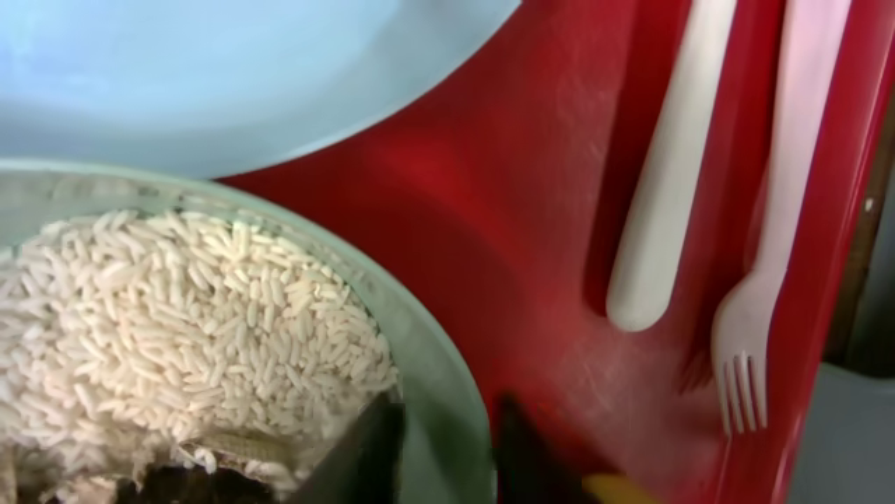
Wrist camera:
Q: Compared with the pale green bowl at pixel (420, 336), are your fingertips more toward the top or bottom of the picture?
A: Bottom.
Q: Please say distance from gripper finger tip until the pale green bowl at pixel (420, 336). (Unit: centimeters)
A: 1.7cm.
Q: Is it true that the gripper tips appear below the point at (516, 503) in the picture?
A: No.
